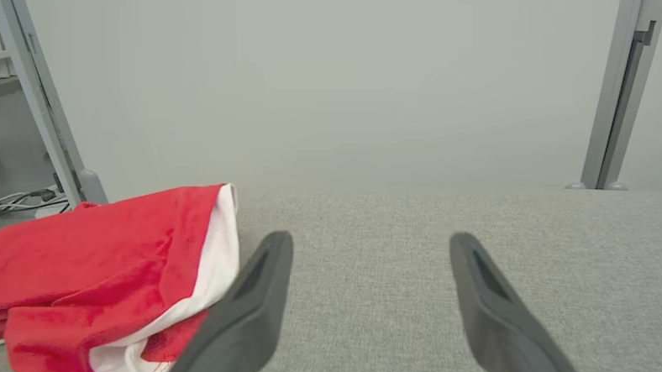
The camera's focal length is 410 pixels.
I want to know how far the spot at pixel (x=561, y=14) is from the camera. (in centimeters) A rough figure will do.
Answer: 57
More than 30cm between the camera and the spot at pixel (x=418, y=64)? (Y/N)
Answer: Y.
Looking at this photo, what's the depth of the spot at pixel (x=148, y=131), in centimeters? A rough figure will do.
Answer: 83
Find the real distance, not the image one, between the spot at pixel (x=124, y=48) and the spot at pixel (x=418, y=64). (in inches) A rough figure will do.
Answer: 20
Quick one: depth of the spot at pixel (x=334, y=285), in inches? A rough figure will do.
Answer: 11
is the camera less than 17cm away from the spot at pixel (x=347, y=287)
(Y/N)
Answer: N.
